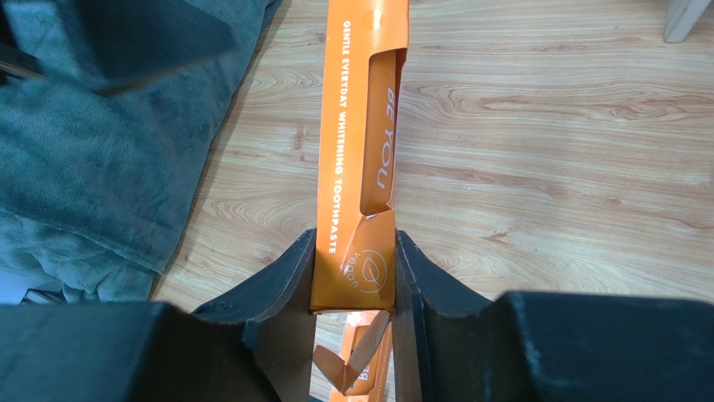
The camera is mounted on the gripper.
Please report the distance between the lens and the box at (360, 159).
around 12.4 centimeters

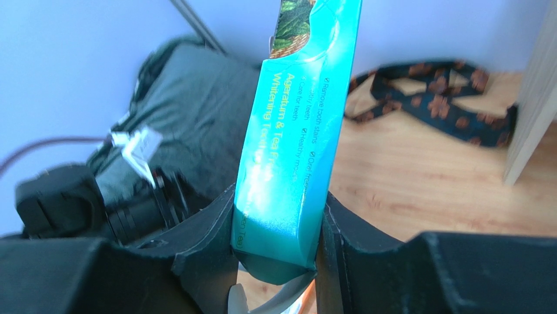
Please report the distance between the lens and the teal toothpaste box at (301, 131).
around 11.1 centimeters

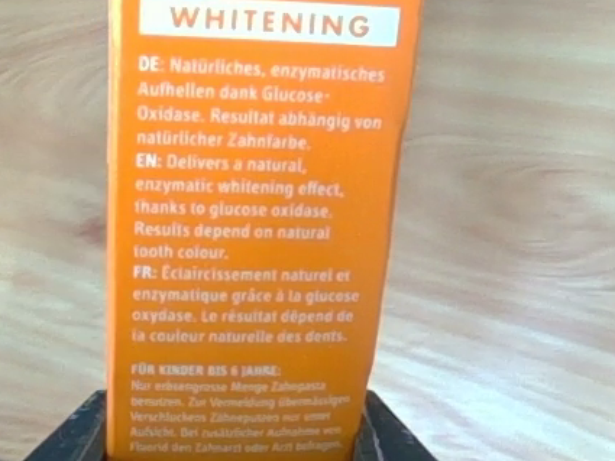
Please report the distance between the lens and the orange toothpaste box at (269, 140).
around 10.1 centimeters

